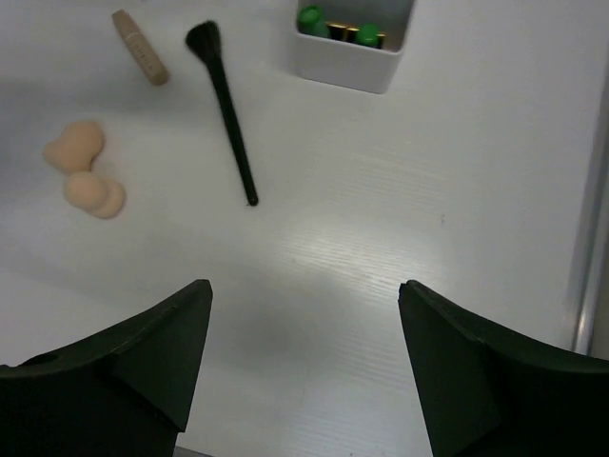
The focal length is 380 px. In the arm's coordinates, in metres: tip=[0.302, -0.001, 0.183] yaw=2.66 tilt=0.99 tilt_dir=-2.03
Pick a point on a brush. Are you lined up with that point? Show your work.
Brush: at (228, 115)
Where the gripper would land, going straight down: (315, 286)
Gap right in the picture ≈ -0.081 m
Gap up in the picture ≈ 0.163 m
Picture right, in the arm's axes = (cos(yaw), sin(yaw)) = (cos(2.66), sin(2.66)) = (-0.886, 0.463)
Picture up, in the arm's axes = (-sin(yaw), cos(yaw)) = (-0.463, -0.886)
Move = gap right * picture right + gap up * picture up = -0.081 * (-0.886, 0.463) + 0.163 * (-0.463, -0.886) = (-0.004, -0.182) m
New position = tip + move = (0.302, -0.001) + (-0.004, -0.182) = (0.298, -0.183) m
Distance to move = sqrt((-0.004)^2 + (-0.182)^2) = 0.182 m
Lined up (within 0.02 m)? 0.182 >= 0.02, so no
